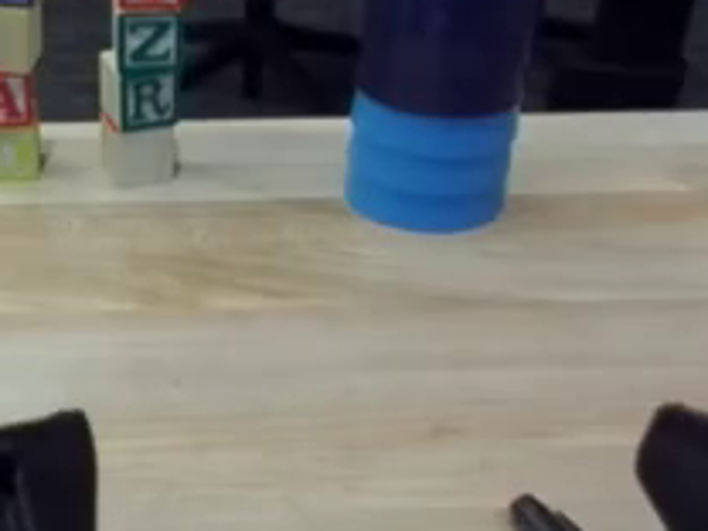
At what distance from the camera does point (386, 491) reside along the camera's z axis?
0.435 metres

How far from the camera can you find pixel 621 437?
18.76 inches

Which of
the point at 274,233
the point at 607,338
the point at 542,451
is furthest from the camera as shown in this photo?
the point at 274,233

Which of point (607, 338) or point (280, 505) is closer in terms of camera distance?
point (280, 505)

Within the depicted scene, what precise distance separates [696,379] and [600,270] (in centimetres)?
7.7

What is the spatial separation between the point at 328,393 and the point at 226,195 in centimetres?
15.5

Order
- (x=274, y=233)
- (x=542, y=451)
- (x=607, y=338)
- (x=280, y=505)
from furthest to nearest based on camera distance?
(x=274, y=233) → (x=607, y=338) → (x=542, y=451) → (x=280, y=505)

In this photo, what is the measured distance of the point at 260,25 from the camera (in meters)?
2.714

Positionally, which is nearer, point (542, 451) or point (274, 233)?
point (542, 451)

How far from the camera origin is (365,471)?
0.443m

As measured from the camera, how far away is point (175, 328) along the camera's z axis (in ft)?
1.655

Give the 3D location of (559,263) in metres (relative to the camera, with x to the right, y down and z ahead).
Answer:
(0.087, 0.000, 0.575)

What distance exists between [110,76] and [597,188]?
0.240 meters

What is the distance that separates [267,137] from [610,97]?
3.487 ft

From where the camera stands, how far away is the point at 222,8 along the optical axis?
3.053 m

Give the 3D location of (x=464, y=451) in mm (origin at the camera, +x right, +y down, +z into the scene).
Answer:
(38, 67, 458)

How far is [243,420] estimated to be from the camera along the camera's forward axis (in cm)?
45.8

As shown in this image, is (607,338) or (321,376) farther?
(607,338)

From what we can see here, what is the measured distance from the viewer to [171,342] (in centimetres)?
49.5

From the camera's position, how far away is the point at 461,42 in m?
0.543

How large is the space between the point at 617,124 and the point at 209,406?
0.330 m

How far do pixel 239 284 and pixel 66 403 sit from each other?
0.109 m

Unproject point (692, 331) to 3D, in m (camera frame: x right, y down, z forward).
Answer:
(0.133, 0.028, 0.541)
